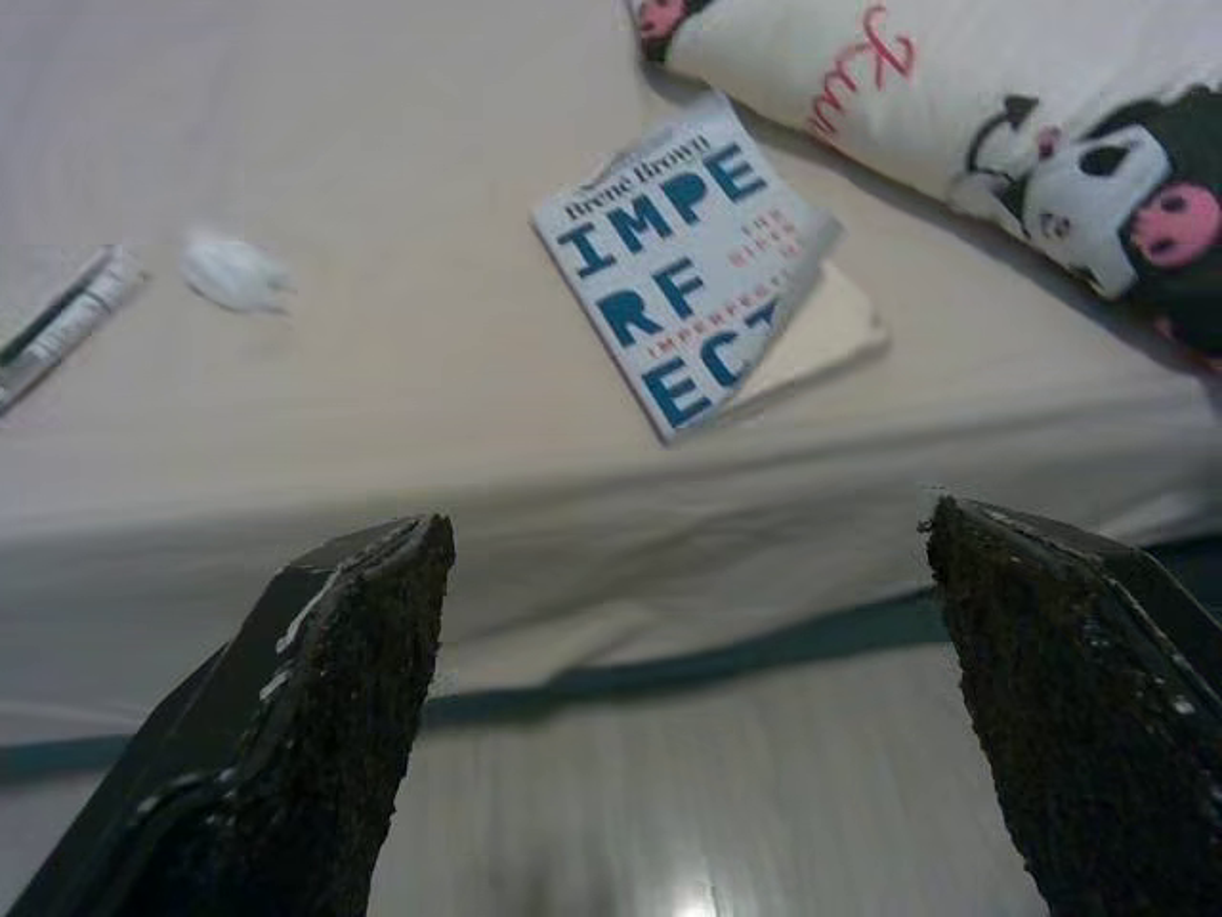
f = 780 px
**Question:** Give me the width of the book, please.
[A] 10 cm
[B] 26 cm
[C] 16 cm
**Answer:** [C] 16 cm

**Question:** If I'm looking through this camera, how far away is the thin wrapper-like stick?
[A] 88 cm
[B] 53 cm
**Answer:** [B] 53 cm

